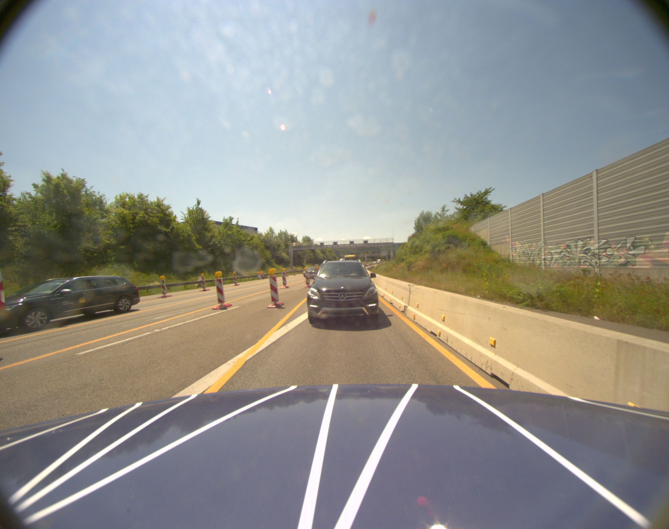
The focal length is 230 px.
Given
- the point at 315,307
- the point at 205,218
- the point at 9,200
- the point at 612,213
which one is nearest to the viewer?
the point at 315,307

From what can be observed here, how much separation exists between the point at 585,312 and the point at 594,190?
989 centimetres

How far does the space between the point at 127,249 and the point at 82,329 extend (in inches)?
987

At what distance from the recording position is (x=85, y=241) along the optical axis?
21.8 metres

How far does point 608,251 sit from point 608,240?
0.53 metres

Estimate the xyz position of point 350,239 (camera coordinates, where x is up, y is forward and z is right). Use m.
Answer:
(6.83, 58.47, 3.75)

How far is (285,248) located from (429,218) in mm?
41555

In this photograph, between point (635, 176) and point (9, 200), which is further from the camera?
point (9, 200)

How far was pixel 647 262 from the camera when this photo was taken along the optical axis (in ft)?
32.1

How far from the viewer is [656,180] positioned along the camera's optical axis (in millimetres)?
9364

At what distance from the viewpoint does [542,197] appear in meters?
16.0

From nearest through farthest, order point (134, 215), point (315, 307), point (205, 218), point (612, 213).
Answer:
point (315, 307), point (612, 213), point (134, 215), point (205, 218)

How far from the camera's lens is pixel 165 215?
31.5 metres

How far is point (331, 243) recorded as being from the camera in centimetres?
5935

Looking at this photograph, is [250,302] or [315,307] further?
[250,302]

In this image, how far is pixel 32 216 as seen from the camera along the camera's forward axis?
1841cm

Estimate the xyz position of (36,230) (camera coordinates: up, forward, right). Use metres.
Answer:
(2.90, 18.44, -23.48)

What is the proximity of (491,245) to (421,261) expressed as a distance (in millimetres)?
6768

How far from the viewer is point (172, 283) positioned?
85.1 ft

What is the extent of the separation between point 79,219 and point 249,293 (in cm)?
2132

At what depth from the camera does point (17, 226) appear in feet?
61.7

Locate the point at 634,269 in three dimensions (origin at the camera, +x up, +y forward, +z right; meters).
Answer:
(-0.10, 10.30, 13.10)

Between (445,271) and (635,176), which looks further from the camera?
(445,271)
